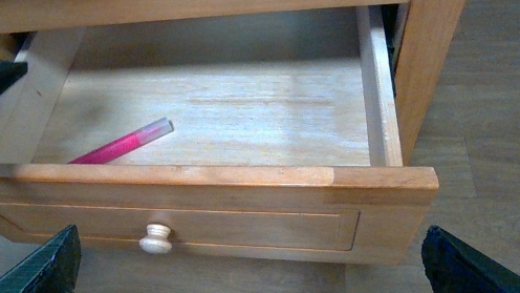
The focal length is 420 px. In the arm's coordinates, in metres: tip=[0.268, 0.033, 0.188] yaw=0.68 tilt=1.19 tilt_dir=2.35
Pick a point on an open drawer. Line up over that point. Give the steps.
Open drawer: pixel (188, 175)
Where the gripper would land: below the picture
Error right in the picture ≈ -0.048 m
Error up in the picture ≈ 0.098 m
Picture right, in the arm's axes = (cos(yaw), sin(yaw)) = (cos(0.68), sin(0.68)) = (0.778, 0.629)
Picture up, in the arm's axes = (-sin(yaw), cos(yaw)) = (-0.629, 0.778)
Move = error right * picture right + error up * picture up = -0.048 * (0.778, 0.629) + 0.098 * (-0.629, 0.778) = (-0.099, 0.046) m
New position = tip + move = (0.268, 0.033) + (-0.099, 0.046) = (0.169, 0.079) m
Distance to move = sqrt((-0.099)^2 + 0.046^2) = 0.109 m
Lined up before moving (within 0.02 m)? 0.109 >= 0.02, so no
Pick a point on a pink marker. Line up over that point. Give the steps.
Pink marker: pixel (124, 144)
Where the gripper would land: below the picture
Error right in the picture ≈ -0.142 m
Error up in the picture ≈ 0.205 m
Picture right, in the arm's axes = (cos(yaw), sin(yaw)) = (cos(0.68), sin(0.68)) = (0.778, 0.629)
Picture up, in the arm's axes = (-sin(yaw), cos(yaw)) = (-0.629, 0.778)
Move = error right * picture right + error up * picture up = -0.142 * (0.778, 0.629) + 0.205 * (-0.629, 0.778) = (-0.239, 0.070) m
New position = tip + move = (0.268, 0.033) + (-0.239, 0.070) = (0.029, 0.103) m
Distance to move = sqrt((-0.239)^2 + 0.070^2) = 0.249 m
Lined up before moving (within 0.02 m)? 0.249 >= 0.02, so no
